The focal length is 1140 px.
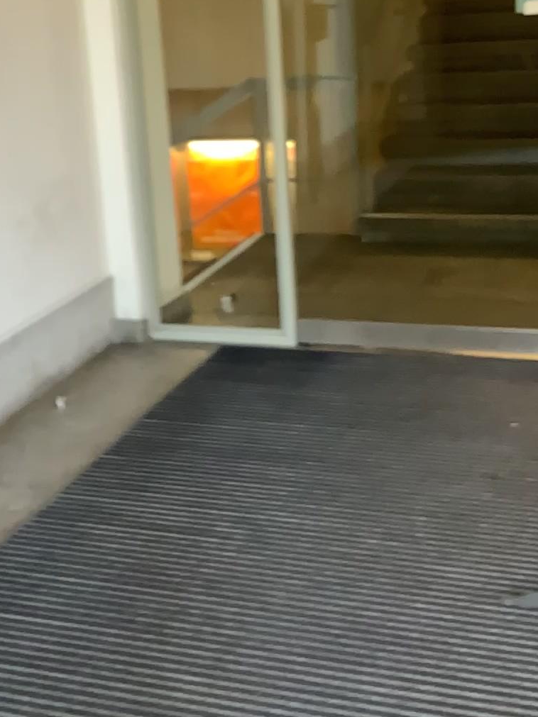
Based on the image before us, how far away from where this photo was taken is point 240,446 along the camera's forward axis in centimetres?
381

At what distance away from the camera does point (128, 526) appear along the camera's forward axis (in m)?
3.30

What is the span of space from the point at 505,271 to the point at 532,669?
242cm

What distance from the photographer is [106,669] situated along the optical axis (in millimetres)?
2656

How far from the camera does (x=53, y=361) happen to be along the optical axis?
4.49m

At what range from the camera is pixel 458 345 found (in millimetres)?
4573

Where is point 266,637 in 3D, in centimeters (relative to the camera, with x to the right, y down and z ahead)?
(-1, 65, 275)

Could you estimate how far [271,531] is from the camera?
3244 millimetres

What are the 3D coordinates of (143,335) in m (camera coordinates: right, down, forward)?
(-0.54, -0.10, 4.94)

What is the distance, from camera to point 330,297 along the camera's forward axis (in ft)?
16.2

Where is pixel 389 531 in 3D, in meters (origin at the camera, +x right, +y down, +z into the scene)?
(0.33, 0.47, 3.21)

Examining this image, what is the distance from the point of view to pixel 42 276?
442cm

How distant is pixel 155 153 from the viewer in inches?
191
